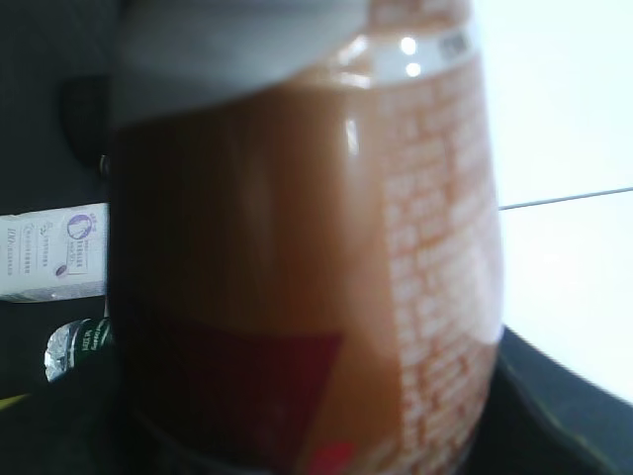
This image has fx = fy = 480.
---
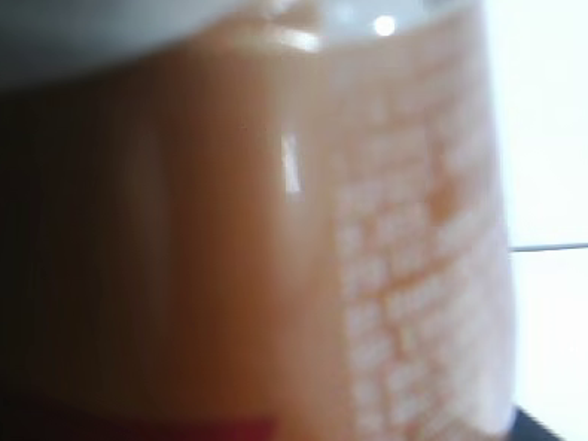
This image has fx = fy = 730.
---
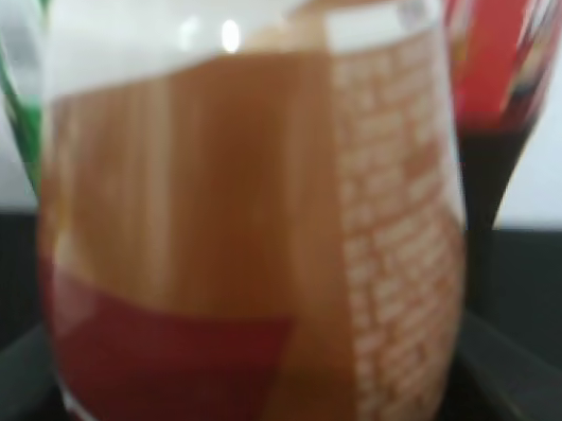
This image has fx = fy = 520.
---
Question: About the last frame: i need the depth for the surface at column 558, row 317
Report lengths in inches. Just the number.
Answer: 8.6

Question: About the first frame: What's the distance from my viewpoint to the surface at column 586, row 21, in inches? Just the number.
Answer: 19.8

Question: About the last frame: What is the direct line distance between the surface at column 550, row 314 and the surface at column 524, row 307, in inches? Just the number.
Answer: 0.4

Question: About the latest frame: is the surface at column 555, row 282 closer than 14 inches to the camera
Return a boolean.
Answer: true

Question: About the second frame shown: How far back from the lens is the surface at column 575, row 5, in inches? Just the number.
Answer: 21.2

